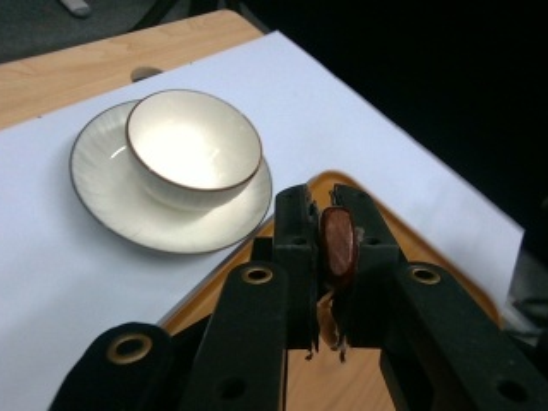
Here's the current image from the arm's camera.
### Looking at the picture, what's the actual width of the bowl? Tell me briefly.
11.4cm wide.

### depth of the bowl
Tell me briefly.
35.5cm or so.

